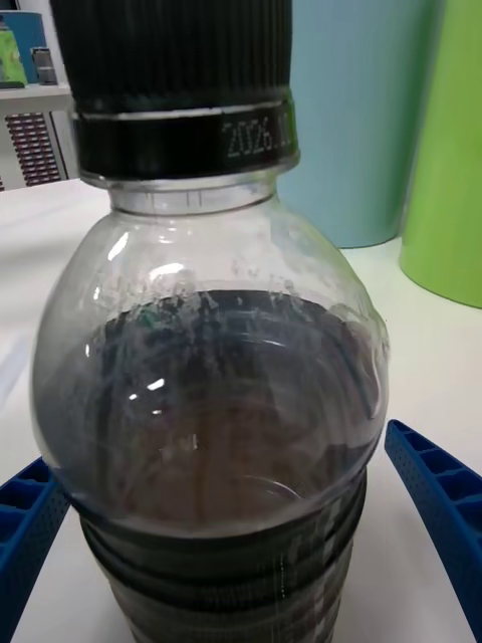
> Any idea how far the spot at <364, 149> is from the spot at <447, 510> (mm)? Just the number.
341
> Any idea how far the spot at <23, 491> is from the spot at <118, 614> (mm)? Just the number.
75
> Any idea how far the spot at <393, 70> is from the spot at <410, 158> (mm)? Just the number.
83
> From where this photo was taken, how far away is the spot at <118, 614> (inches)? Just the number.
5.8
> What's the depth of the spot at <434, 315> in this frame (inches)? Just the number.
12.1
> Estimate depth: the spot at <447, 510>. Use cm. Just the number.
9.7
